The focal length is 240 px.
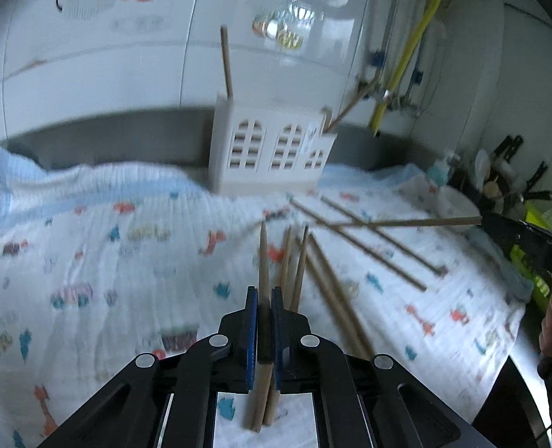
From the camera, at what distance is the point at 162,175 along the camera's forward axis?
331 millimetres

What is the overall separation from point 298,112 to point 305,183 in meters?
0.13

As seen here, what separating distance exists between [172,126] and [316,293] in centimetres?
31.6

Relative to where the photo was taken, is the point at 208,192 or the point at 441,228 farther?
the point at 441,228

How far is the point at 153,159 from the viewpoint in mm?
342

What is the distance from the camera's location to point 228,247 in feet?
0.86

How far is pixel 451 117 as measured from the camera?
1.609 feet

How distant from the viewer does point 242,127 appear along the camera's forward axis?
284 mm

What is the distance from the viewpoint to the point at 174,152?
35.3 centimetres

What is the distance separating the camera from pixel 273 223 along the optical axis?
1.033ft

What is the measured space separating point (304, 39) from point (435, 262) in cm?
45.0

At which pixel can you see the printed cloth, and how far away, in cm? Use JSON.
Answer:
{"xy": [109, 254], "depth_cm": 20.8}

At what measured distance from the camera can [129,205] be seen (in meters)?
0.28

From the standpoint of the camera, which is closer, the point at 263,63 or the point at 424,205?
the point at 263,63

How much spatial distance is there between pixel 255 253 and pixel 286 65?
1.106 feet

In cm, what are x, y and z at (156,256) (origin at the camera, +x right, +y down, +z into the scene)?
(-12.4, 3.3, 22.5)

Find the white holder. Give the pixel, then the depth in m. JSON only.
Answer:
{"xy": [270, 150], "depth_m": 0.322}

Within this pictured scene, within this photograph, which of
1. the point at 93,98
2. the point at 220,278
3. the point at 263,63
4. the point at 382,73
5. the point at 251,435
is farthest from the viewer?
the point at 382,73

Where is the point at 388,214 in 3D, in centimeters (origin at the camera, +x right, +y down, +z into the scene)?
(21.1, -1.9, 41.3)
